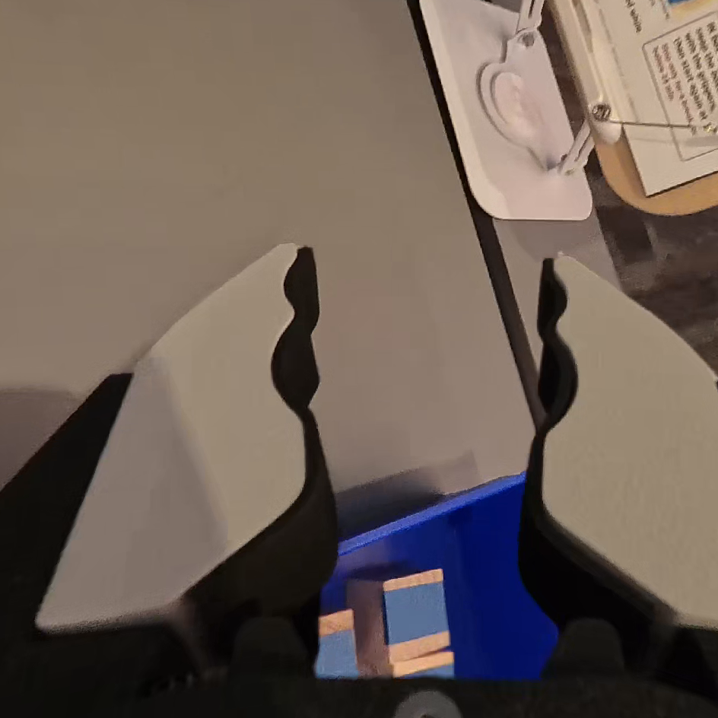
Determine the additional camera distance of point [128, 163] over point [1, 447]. Approximately 5.4 cm.
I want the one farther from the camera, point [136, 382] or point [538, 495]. Point [136, 382].
